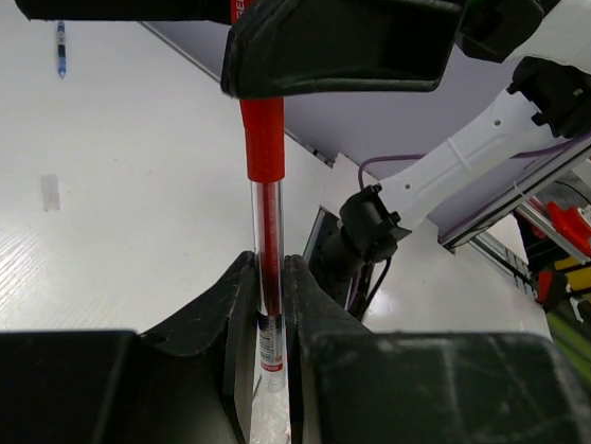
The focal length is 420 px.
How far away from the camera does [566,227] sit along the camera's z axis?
1.34m

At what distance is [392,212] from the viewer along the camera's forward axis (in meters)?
0.51

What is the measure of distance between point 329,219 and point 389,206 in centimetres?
18.7

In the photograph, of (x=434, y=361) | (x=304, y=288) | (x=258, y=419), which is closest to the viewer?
(x=434, y=361)

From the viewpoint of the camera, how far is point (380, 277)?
65.2 centimetres

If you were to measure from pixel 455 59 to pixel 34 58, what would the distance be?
643mm

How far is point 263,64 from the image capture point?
0.265ft

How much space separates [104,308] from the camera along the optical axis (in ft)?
1.32

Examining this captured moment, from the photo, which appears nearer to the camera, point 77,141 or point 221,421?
point 221,421

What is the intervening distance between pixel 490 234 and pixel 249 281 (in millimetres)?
1071

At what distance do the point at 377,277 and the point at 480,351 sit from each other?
0.68 metres

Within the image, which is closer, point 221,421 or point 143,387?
point 143,387

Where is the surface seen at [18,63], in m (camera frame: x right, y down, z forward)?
(-0.353, -0.202, 0.513)

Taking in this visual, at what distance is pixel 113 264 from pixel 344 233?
0.976ft

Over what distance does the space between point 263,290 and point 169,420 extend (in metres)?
0.08

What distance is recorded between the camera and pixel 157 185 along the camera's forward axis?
529 millimetres

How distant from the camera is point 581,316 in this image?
3228mm

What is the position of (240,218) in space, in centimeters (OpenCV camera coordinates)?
(-7.7, -0.5, 58.3)

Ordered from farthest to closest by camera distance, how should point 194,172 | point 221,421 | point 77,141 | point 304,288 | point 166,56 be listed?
point 166,56, point 194,172, point 77,141, point 304,288, point 221,421

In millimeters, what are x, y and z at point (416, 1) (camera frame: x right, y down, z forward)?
(33, -59, 111)

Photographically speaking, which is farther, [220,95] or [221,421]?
[220,95]

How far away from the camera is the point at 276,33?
0.08m

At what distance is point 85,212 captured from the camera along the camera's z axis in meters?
0.45
